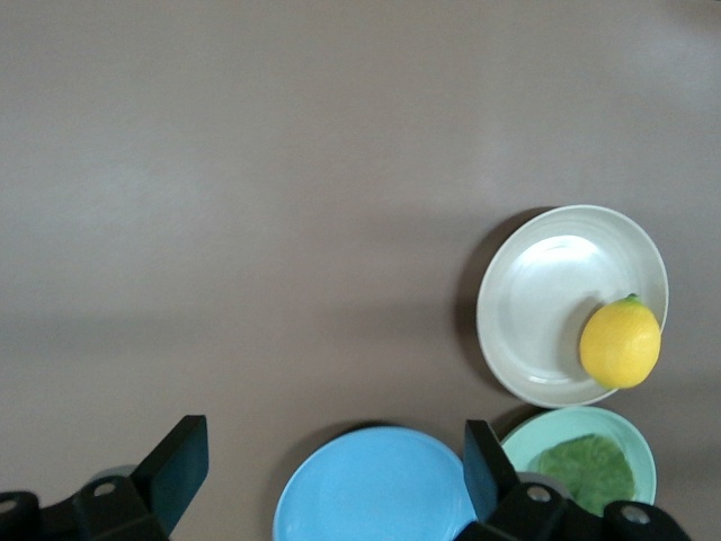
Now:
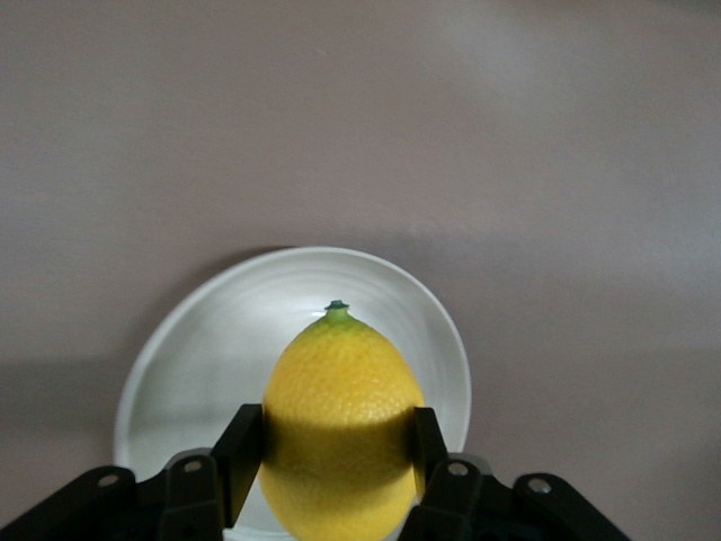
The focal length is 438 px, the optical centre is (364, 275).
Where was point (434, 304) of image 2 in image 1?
[645, 238]
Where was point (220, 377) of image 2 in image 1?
[517, 282]
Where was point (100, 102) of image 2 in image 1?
[459, 136]
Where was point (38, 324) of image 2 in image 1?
[432, 253]
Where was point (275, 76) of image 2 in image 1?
[544, 108]
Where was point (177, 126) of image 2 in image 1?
[495, 144]
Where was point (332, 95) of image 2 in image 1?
[577, 114]
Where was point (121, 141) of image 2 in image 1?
[468, 155]
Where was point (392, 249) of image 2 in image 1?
[612, 206]
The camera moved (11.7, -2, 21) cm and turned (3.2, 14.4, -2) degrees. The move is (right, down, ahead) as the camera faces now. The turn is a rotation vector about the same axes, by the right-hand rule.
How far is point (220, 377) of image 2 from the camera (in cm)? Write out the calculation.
Same point in image 1: (517, 282)
Lens distortion: small
Corrected for the turn = (517, 282) rotated by (-3.2, -14.4, 2) degrees = (401, 309)
Disparity in x = 401 − 220 = 181 px
Pixels from centre = 401 − 364 = 37 px
Depth = (focal length × move right − pixels from centre × move ahead) ÷ disparity = (438 × 11.7 − 37 × 21) ÷ 181 = (5124.6 − 777) ÷ 181 = 4347.6 ÷ 181 = 24.0 cm
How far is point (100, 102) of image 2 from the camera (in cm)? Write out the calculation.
Same point in image 1: (459, 136)
Lens distortion: small
Corrected for the turn = (459, 136) rotated by (-3.2, -14.4, 2) degrees = (351, 167)
Disparity in x = 351 − 100 = 251 px
Pixels from centre = 351 − 364 = -13 px
Depth = (focal length × move right − pixels from centre × move ahead) ÷ disparity = (438 × 11.7 − (-13) × 21) ÷ 251 = (5124.6 − (-273)) ÷ 251 = 5397.6 ÷ 251 = 21.5 cm
